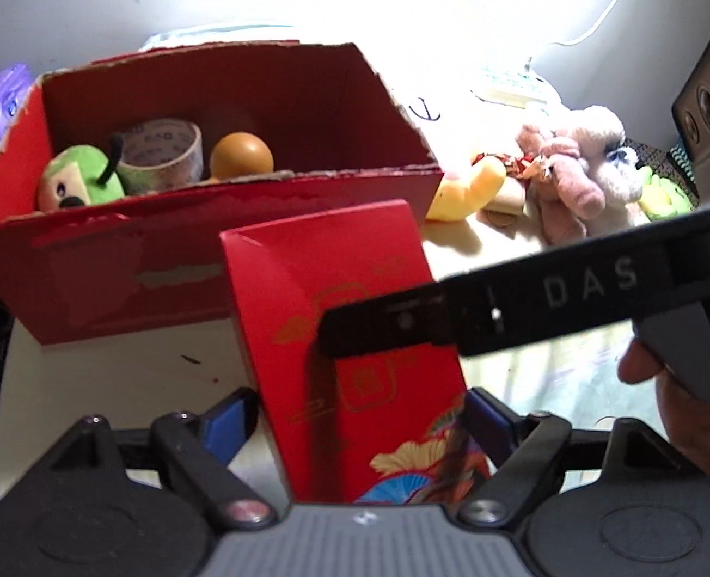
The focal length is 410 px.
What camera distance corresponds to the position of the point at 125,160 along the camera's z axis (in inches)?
12.95

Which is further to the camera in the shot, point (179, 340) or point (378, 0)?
point (378, 0)

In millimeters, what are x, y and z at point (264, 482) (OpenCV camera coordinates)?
(-59, 125, 237)

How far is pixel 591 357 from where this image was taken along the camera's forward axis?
33.4cm

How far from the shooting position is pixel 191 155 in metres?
0.310

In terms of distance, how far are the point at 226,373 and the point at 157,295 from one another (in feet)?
0.245

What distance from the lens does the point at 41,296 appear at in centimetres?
20.9

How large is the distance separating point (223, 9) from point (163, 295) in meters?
0.626

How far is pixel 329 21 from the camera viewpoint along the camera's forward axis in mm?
622

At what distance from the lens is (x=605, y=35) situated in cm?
68.0

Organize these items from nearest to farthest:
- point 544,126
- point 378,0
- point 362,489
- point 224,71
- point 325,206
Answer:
point 362,489 → point 325,206 → point 224,71 → point 544,126 → point 378,0

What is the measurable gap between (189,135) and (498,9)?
57.6 cm

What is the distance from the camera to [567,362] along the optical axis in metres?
0.326

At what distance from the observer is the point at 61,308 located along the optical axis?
0.227m

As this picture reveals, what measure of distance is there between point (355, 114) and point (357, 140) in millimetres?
25

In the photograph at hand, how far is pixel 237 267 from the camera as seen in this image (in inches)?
5.06

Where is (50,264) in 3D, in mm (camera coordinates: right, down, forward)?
(-180, -15, 189)

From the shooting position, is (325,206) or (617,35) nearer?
(325,206)

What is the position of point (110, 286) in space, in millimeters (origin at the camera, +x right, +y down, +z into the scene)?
(-158, -2, 227)

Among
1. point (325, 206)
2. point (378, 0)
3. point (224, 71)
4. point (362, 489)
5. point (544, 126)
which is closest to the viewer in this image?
point (362, 489)

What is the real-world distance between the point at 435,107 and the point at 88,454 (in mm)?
411

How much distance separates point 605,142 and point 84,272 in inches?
19.30

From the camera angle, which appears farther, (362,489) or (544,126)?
(544,126)
